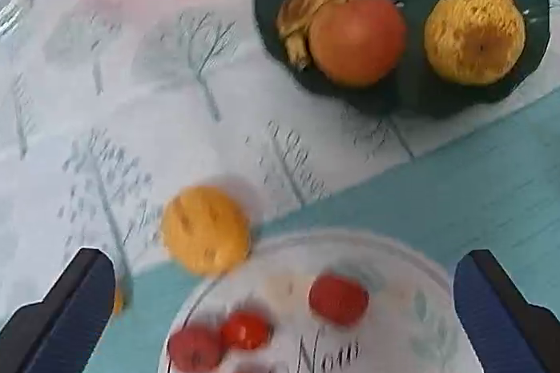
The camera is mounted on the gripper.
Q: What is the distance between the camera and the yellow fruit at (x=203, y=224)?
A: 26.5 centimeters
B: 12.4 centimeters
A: A
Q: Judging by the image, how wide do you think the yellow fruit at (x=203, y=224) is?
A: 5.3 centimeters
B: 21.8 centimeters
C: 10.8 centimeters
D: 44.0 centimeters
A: A
